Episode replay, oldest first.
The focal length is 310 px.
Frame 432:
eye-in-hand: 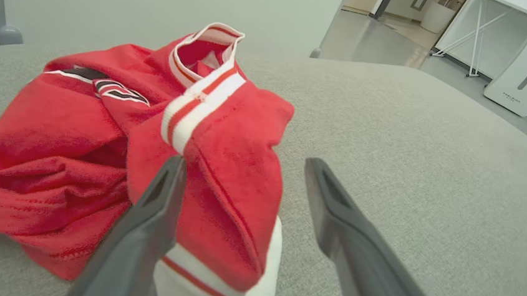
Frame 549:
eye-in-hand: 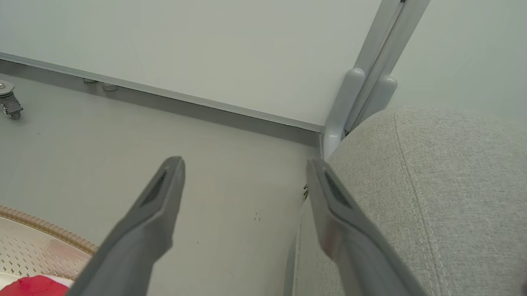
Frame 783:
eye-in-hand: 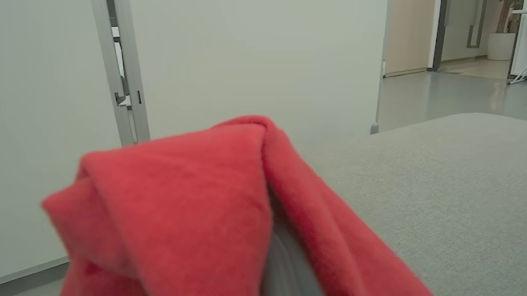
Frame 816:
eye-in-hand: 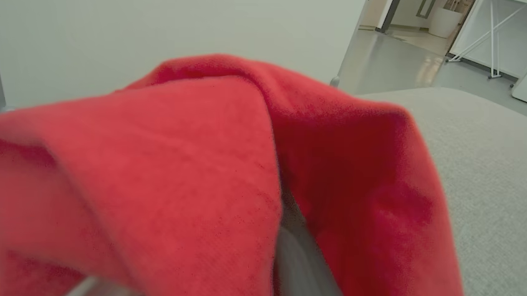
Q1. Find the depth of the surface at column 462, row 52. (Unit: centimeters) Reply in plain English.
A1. About 308.7 centimetres.

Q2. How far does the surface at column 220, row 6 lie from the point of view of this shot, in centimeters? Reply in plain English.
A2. 65.3 centimetres from the camera.

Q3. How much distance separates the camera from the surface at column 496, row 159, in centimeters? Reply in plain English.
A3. 43.8 centimetres.

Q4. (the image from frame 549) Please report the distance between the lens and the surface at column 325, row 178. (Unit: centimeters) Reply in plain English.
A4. Somewhere near 9.9 centimetres.

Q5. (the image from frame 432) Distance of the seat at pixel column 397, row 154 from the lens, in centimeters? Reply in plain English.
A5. It's roughly 38.9 centimetres from the lens.

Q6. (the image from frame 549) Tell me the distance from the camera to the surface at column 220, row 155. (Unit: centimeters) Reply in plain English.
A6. I'd estimate 71.3 centimetres.

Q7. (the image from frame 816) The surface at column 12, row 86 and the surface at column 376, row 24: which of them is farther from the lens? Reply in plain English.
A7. The surface at column 376, row 24 is further away.

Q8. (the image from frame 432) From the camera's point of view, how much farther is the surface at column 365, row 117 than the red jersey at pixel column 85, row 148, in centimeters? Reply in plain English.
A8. The gap is 27.6 centimetres.

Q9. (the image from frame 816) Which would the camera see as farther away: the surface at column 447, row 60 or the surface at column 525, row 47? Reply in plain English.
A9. The surface at column 447, row 60 is more distant.

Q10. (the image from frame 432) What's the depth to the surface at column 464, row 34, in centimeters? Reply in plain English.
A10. I'd say 305.0 centimetres.

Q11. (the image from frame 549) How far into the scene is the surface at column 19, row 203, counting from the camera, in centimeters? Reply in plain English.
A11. Around 50.8 centimetres.

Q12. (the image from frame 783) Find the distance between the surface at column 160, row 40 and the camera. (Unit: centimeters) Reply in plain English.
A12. I'd estimate 78.5 centimetres.

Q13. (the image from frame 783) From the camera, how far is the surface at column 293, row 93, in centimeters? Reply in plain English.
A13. Close to 107.0 centimetres.

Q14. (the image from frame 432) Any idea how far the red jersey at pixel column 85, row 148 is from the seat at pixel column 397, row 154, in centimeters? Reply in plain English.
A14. ~34.7 centimetres

